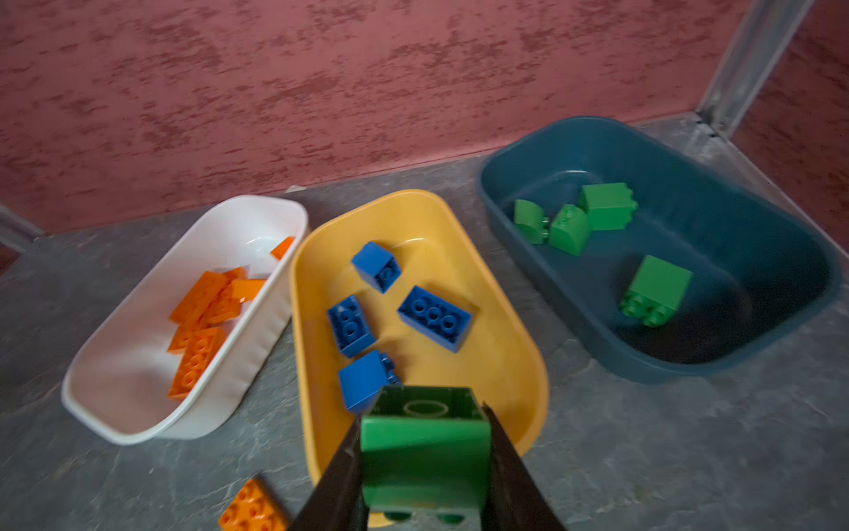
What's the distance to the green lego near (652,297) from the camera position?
9.1in
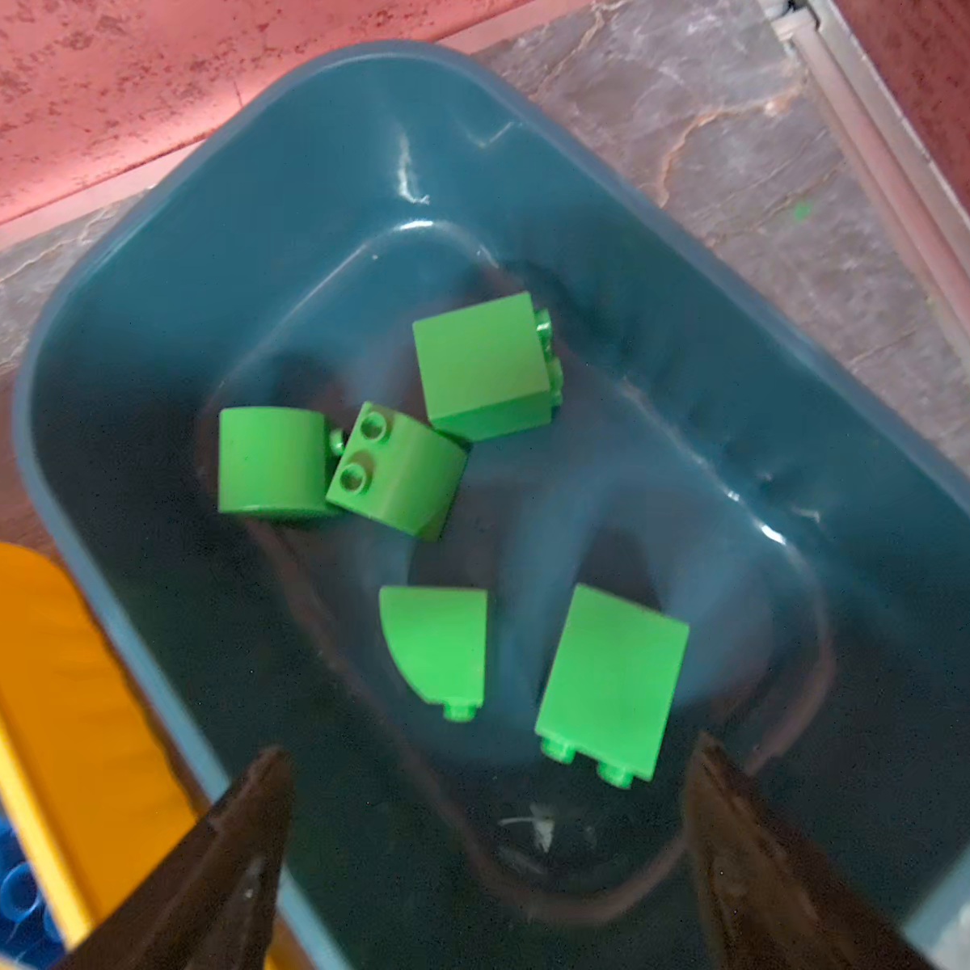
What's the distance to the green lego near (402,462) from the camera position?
6.7in
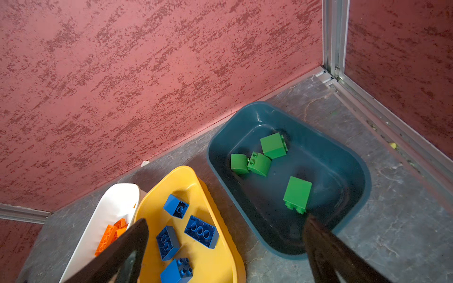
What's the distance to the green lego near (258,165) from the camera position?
11.8in
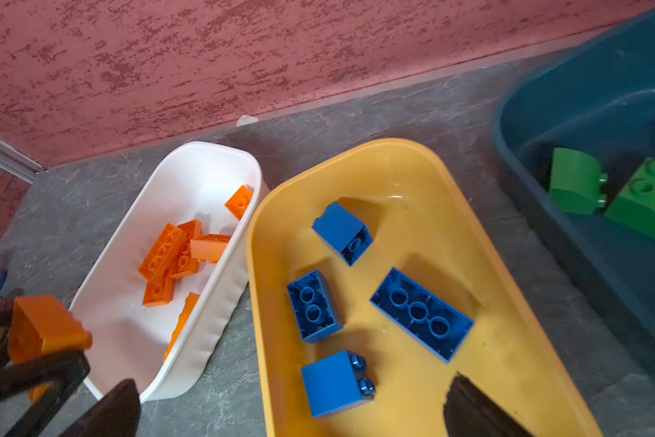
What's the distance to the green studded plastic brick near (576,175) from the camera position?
8.4in
